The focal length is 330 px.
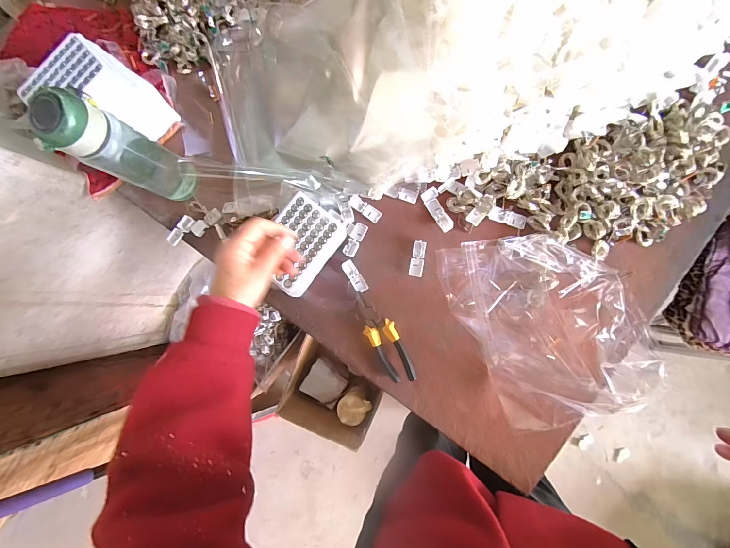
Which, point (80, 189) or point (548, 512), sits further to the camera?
point (80, 189)

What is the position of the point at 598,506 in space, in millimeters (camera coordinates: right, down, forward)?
(769, 766, 1075)

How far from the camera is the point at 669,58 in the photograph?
0.467m

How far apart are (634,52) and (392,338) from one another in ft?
1.754

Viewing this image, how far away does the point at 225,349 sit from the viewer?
32.0 centimetres

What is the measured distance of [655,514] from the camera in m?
1.084

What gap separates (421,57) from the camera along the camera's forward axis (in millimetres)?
442

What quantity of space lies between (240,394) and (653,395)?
1.401 meters

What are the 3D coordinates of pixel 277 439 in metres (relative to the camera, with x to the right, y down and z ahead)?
(-0.333, 0.633, 1.244)

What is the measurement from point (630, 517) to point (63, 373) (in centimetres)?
171.6

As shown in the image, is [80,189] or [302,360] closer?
[80,189]

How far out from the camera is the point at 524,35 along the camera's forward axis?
1.489ft

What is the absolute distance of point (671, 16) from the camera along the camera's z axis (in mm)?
460

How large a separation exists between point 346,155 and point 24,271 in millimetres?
595

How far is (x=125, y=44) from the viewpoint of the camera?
24.04 inches

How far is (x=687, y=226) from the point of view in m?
0.465

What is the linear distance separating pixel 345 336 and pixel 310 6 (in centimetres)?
52.1

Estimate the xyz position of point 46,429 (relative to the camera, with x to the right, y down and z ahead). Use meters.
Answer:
(-0.629, 0.307, 0.644)

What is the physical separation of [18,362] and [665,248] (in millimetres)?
1189

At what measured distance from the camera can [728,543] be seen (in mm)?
1031

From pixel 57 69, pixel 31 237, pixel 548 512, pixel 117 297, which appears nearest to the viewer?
pixel 548 512

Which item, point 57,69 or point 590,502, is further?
point 590,502

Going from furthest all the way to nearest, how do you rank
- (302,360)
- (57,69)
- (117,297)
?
(302,360) → (117,297) → (57,69)
